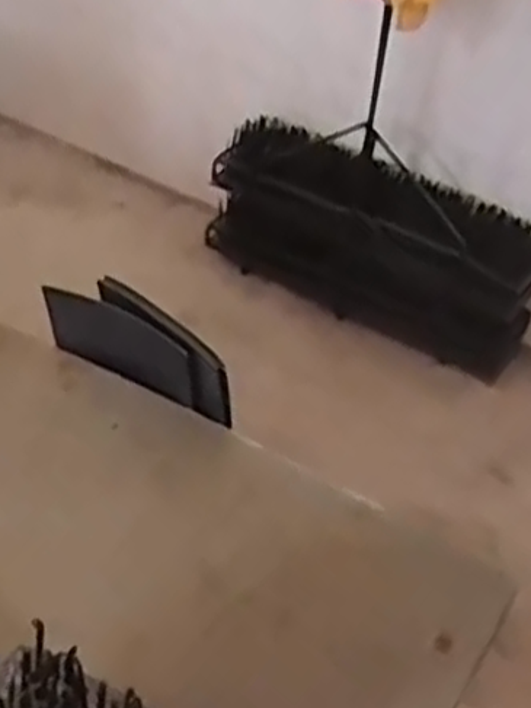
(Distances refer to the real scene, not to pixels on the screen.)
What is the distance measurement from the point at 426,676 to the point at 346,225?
3.758ft

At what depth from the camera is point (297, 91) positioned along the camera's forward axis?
1823 millimetres

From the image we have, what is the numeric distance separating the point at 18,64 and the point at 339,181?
1074mm

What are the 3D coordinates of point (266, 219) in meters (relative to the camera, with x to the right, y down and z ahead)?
(0.001, -0.242, 1.743)

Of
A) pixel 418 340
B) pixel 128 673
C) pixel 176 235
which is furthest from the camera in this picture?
pixel 176 235

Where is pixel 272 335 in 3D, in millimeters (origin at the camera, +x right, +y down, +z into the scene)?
(12, -30, 1621)

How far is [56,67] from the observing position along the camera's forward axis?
2262mm

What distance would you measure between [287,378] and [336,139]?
45.7cm

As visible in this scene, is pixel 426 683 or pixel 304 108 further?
pixel 304 108

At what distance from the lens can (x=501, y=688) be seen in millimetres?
1169

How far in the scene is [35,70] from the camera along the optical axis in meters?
2.32

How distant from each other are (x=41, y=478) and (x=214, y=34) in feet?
4.44

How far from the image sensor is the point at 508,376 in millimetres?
1701

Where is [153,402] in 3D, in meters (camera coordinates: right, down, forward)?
(-0.090, 0.039, 0.745)

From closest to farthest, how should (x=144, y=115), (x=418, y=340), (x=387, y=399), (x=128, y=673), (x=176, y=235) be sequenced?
(x=128, y=673)
(x=387, y=399)
(x=418, y=340)
(x=176, y=235)
(x=144, y=115)

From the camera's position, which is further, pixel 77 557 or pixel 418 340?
pixel 418 340

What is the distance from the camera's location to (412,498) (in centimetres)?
149.2

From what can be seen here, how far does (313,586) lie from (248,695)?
0.10 metres

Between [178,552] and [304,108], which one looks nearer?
[178,552]

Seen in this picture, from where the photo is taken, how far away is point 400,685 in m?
0.58

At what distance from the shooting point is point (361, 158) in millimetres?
1631

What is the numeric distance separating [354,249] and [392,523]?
1.04 meters

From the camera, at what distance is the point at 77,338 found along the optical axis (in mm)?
766
